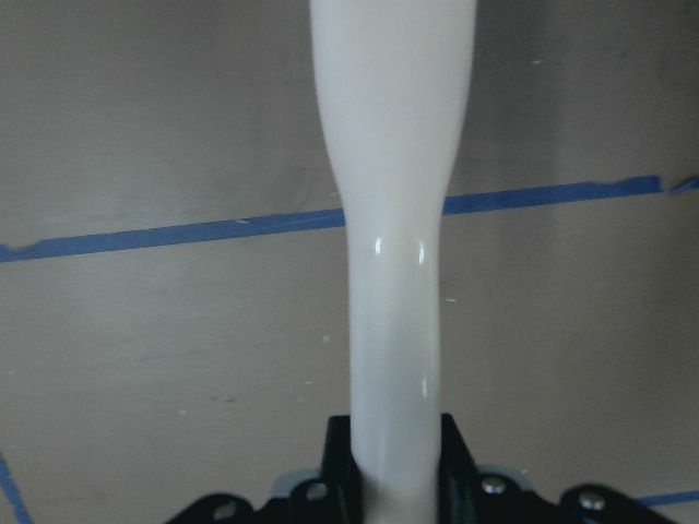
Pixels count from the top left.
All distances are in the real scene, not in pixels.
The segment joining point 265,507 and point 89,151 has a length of 0.201 meters.
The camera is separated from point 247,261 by 0.272 meters.
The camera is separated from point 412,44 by 0.119 meters.
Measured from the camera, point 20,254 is 0.263 meters away.
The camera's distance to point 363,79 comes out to 0.122 meters.
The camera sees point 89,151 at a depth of 0.244 meters.
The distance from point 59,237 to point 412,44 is 0.220 meters.
